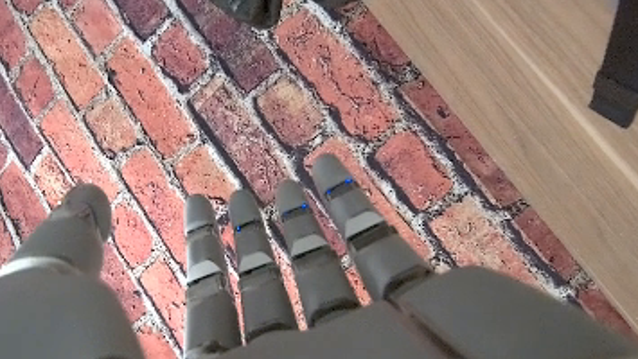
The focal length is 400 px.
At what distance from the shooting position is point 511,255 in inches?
20.17

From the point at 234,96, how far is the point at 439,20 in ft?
0.802

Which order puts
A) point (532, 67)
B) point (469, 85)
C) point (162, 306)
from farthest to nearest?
point (162, 306), point (469, 85), point (532, 67)

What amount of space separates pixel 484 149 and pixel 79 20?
586 mm

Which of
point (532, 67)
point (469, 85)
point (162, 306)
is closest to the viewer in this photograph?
point (532, 67)

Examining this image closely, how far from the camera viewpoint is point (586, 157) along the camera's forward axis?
1.269 feet

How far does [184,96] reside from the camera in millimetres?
546

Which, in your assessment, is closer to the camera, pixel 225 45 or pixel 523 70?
pixel 523 70

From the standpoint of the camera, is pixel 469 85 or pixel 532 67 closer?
pixel 532 67

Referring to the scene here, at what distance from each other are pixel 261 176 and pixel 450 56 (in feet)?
0.756

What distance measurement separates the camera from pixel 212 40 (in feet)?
1.823

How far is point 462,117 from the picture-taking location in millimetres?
517

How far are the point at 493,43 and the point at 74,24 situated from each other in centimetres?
56.1

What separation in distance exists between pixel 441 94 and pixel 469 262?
0.181 meters

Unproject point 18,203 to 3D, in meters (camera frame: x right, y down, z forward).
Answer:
(-0.480, 0.030, 0.551)

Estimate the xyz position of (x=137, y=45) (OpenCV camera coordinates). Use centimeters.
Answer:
(-26.5, -18.2, 56.5)

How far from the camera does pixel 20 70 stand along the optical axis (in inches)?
22.78

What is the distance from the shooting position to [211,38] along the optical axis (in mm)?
556

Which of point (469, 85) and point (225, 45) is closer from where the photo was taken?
point (469, 85)

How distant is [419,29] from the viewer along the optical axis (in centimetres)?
47.6

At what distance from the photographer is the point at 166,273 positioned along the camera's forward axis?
1.692ft

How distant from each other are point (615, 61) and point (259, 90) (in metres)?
0.350

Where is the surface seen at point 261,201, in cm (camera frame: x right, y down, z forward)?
(-7.5, 2.7, 51.5)
